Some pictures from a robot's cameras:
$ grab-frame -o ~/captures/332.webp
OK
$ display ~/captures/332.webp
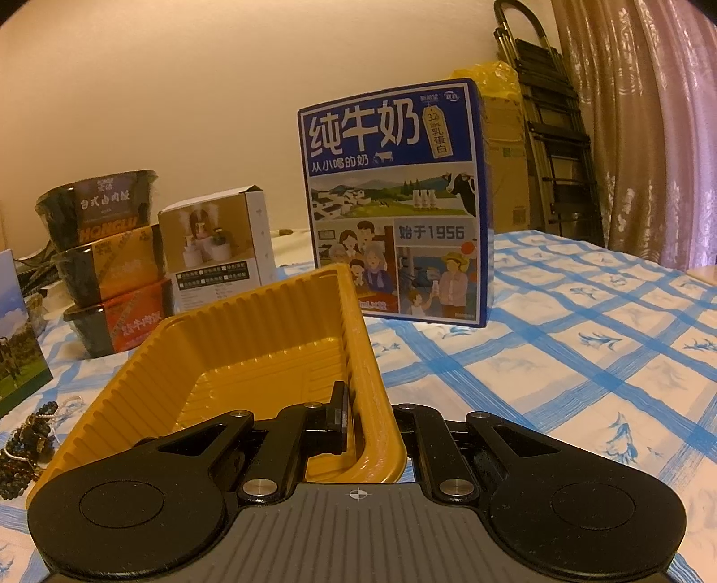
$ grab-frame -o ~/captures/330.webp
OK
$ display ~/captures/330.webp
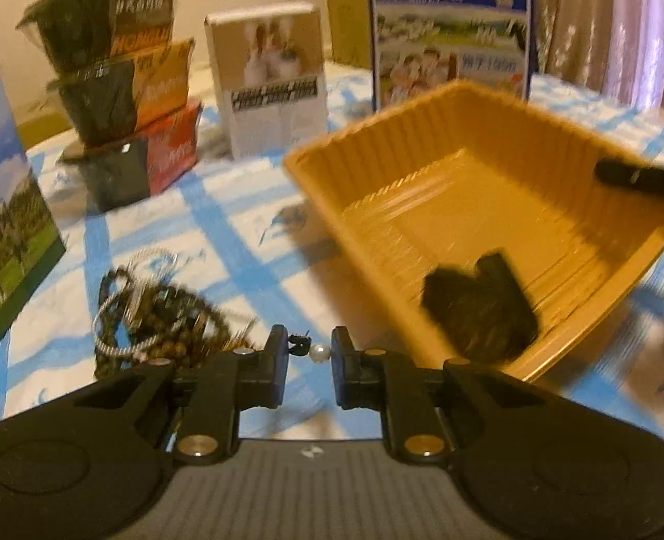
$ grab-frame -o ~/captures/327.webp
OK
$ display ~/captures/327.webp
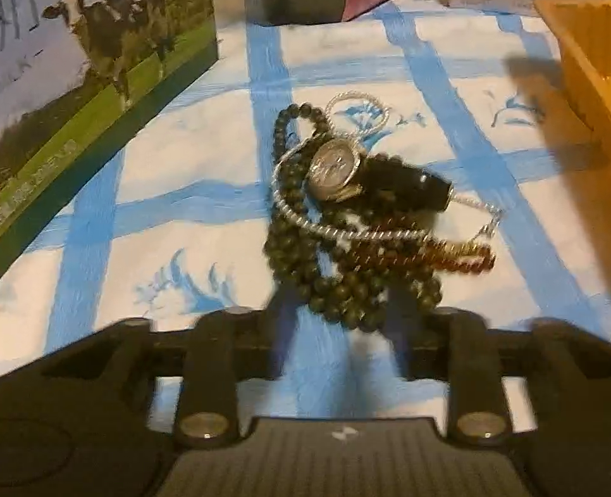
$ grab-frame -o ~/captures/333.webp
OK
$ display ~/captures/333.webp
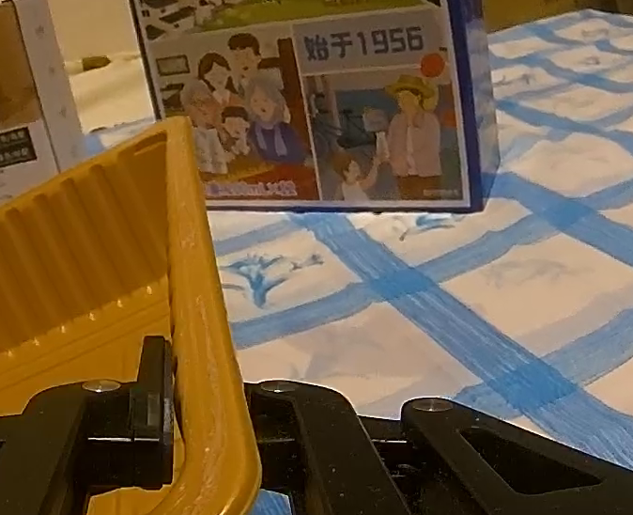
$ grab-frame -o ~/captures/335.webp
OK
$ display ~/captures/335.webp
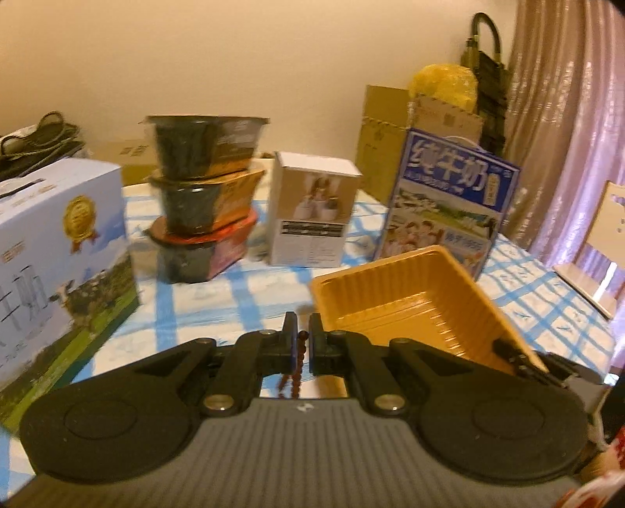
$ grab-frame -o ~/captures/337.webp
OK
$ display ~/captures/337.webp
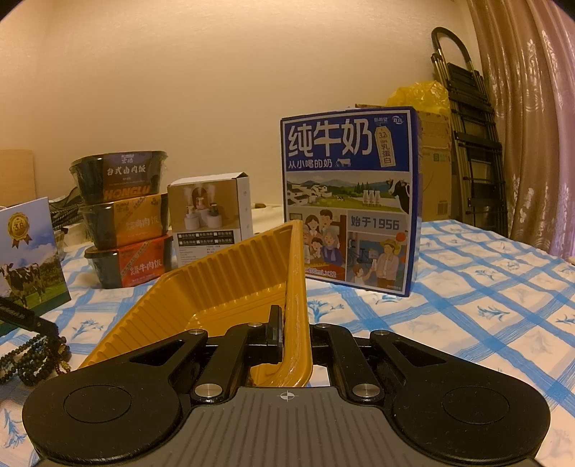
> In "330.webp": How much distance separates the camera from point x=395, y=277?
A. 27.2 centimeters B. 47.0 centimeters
A
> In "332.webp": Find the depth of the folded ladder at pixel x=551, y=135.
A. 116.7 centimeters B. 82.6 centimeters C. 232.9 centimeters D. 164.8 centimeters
A
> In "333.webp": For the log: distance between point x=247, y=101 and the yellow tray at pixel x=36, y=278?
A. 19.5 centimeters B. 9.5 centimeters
A
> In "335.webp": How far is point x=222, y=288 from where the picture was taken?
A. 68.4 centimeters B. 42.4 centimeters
B
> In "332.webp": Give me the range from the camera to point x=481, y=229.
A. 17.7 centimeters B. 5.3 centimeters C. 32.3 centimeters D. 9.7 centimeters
C
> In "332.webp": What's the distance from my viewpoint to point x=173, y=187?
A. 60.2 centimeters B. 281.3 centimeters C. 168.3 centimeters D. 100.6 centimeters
D
